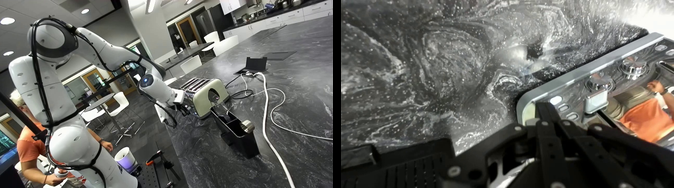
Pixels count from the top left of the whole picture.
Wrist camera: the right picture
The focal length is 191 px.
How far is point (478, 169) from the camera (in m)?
0.087
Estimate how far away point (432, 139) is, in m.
0.260
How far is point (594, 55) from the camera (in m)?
0.301
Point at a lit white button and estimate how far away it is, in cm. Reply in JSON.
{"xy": [556, 100], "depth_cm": 25.2}
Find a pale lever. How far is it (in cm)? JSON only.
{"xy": [597, 101], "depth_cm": 22.1}
